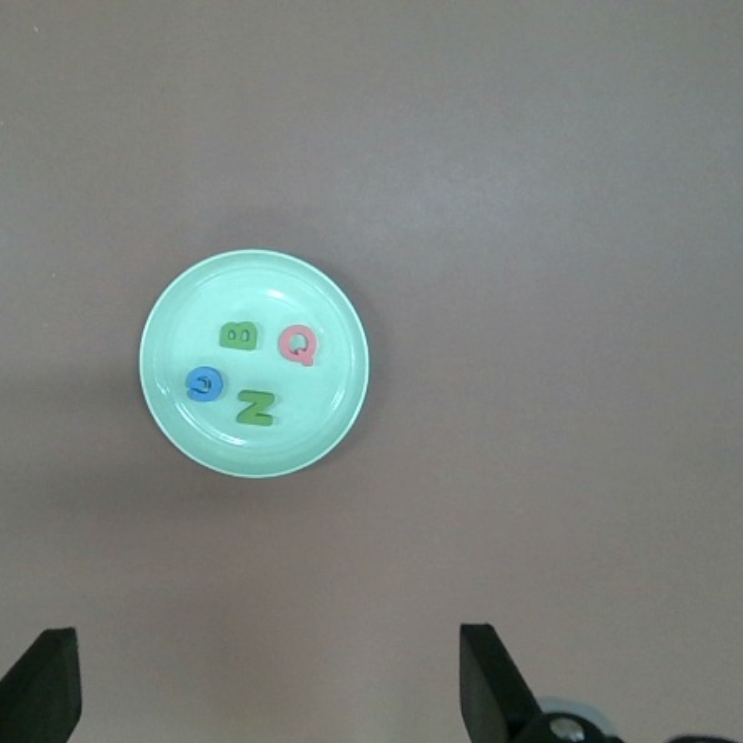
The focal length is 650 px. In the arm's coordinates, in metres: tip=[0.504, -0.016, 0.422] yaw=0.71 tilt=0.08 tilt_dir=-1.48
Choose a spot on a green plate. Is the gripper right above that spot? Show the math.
Green plate: pixel (254, 342)
Where the gripper would land: (316, 384)
Error right in the image: about -0.054 m
Error up in the image: about 0.038 m
Image right, in the arm's axes = (cos(yaw), sin(yaw)) = (cos(0.71), sin(0.71)) = (0.758, 0.652)
Image up, in the arm's axes = (-sin(yaw), cos(yaw)) = (-0.652, 0.758)
Move = error right * image right + error up * image up = -0.054 * (0.758, 0.652) + 0.038 * (-0.652, 0.758) = (-0.066, -0.006) m
New position = tip + move = (0.504, -0.016) + (-0.066, -0.006) = (0.438, -0.022) m
Length of the move = sqrt((-0.066)^2 + (-0.006)^2) = 0.066 m
Lined up (within 0.02 m)? 0.066 >= 0.02, so no
